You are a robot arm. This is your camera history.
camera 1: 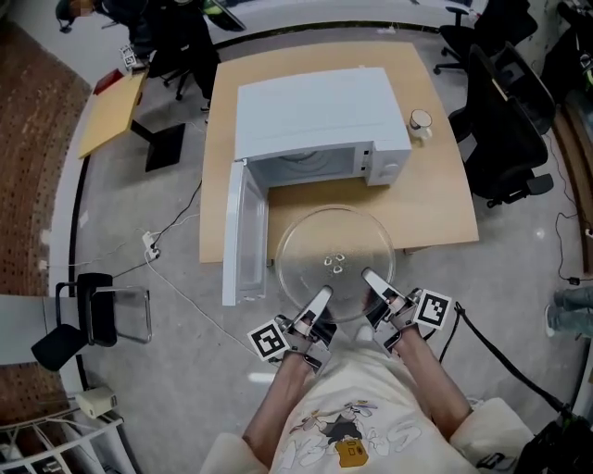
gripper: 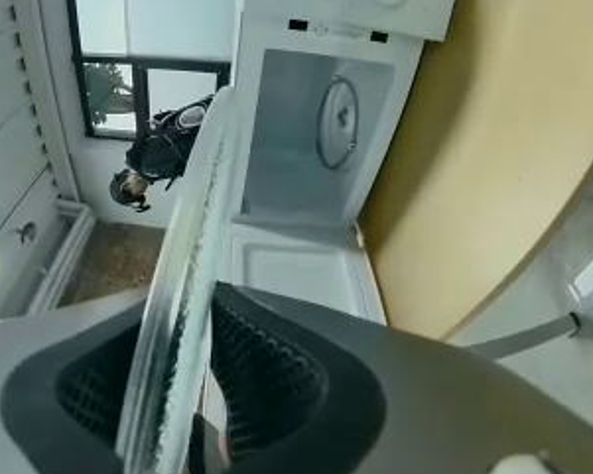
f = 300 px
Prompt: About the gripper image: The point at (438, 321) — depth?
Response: 36.7cm

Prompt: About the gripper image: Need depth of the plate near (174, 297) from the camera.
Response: 8.9cm

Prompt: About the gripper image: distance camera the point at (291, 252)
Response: 47.8cm

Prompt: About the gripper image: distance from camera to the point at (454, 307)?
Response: 34.5cm

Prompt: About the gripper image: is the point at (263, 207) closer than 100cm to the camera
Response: yes

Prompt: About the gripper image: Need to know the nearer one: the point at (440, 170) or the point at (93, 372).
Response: the point at (93, 372)

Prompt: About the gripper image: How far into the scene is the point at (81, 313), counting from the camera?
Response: 7.3cm

